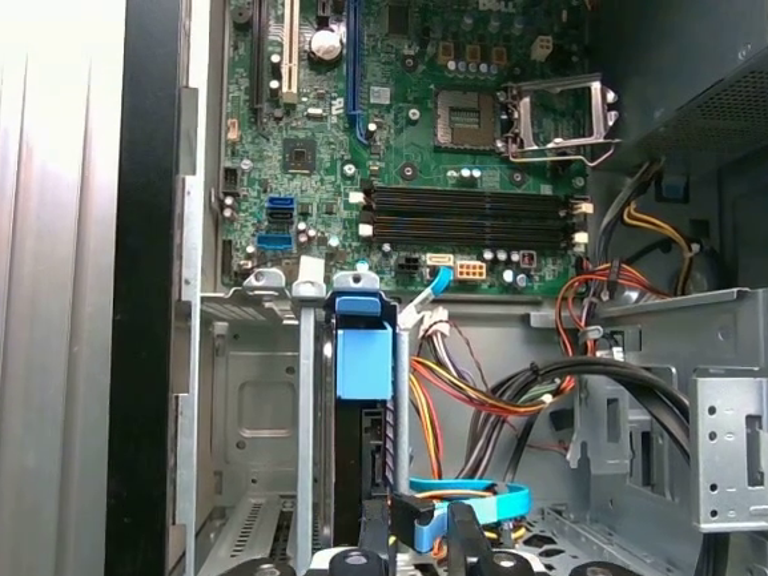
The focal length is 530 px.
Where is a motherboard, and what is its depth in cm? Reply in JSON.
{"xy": [398, 132], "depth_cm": 34.8}
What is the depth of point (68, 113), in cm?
34.2
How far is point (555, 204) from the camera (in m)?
0.350
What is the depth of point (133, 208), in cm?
17.4
